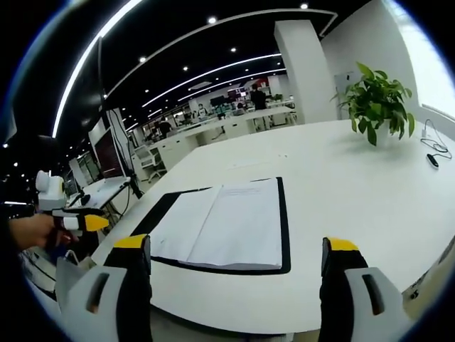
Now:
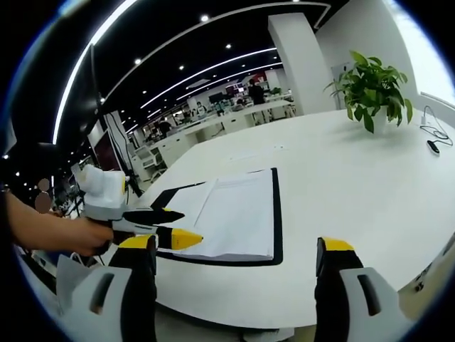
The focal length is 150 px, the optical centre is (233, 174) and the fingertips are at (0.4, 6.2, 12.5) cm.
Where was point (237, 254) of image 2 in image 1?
[246, 263]
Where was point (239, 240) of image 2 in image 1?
[247, 249]
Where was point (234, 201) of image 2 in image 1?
[241, 210]
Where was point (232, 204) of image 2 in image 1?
[239, 213]
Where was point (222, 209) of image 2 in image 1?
[229, 217]
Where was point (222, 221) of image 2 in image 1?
[229, 230]
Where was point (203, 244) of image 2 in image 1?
[210, 252]
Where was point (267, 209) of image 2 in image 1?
[274, 219]
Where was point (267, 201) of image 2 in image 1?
[274, 211]
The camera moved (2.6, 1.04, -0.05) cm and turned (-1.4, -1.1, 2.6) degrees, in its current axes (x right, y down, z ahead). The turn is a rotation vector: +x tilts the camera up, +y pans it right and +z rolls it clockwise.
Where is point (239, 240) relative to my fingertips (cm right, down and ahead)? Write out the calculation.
Same point in image 1: (247, 249)
Lens distortion: too large to triangulate
Depth ≈ 25.8 cm
Right of the camera ≈ 1.1 cm
Down from the camera ≈ 12.1 cm
Offset = (right, down, depth) - fingertips = (1.1, 12.1, 25.8) - (0.4, 6.2, 12.5) = (0.7, 5.9, 13.3) cm
Is that point where the fingertips would close? no
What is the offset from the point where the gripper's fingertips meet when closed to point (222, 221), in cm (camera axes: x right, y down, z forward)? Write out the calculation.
Same point in image 1: (229, 230)
Lens distortion: small
Corrected for the turn = (229, 230) rotated by (1.4, 1.1, -2.6) degrees = (234, 226)
Disparity in x = 234 - 222 = 12 px
Pixels from centre = 234 - 233 = 1 px
Depth = (focal length × move right - pixels from centre × move ahead) / disparity = (150 × 2.6 - 1 × (-0.05)) / 12 = (390 - (-0.05)) / 12 = 390.05 / 12 = 32.5 cm
Right of the camera ≈ -2.3 cm
Down from the camera ≈ 10.6 cm
Offset = (right, down, depth) - fingertips = (-2.3, 10.6, 32.5) - (0.4, 6.2, 12.5) = (-2.7, 4.4, 20.0) cm
Is that point where the fingertips would close? no
